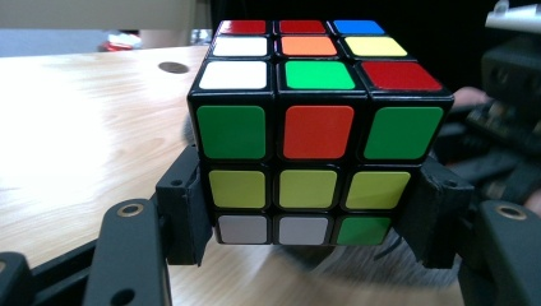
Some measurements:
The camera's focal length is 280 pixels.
Depth reading at the cube, in inches? Leave out the unit.
2.8
What does the cube measure across, in inches? Leave out the unit.
2.4
